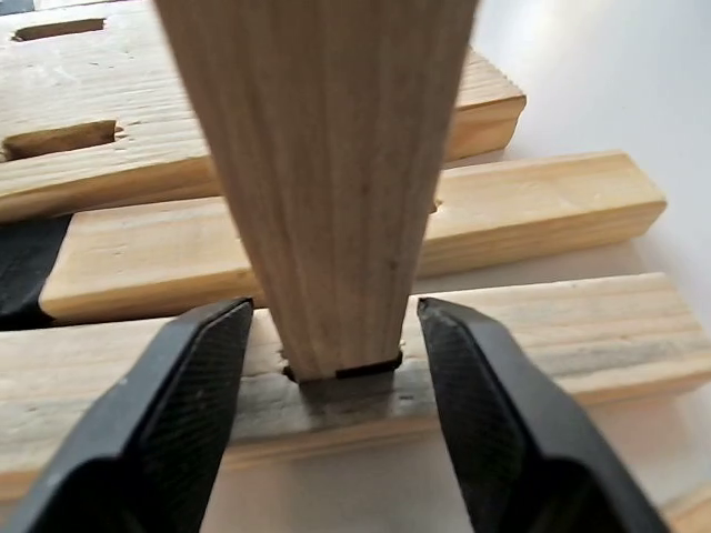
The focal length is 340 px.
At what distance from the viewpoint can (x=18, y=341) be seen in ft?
0.303

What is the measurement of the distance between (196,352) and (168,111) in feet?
0.365

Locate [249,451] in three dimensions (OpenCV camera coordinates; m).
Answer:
(-0.025, 0.042, 0.085)

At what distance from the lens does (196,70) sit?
35mm

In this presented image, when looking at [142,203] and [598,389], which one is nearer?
[598,389]

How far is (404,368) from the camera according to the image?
0.093m

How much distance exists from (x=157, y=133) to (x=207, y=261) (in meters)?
0.059

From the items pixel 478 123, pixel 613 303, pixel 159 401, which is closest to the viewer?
pixel 159 401

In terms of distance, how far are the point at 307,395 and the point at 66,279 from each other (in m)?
0.078

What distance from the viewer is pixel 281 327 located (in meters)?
0.073

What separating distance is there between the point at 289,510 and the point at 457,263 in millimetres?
97

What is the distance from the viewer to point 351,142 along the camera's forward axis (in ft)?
0.134

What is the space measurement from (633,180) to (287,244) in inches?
5.99

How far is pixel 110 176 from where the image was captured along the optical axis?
0.375 ft

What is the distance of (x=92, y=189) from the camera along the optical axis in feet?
0.377

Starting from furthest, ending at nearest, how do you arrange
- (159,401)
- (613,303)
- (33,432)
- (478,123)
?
(478,123) → (613,303) → (33,432) → (159,401)

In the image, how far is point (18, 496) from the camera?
8.2cm

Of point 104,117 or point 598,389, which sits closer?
point 598,389

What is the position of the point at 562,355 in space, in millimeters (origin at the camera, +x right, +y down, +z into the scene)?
(60, 19, 94)

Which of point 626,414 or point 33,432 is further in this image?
point 626,414

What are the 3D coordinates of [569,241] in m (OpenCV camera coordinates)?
(0.087, -0.017, 0.132)

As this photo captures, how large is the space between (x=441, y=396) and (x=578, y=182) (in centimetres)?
10.9

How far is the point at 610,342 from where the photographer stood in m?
0.097
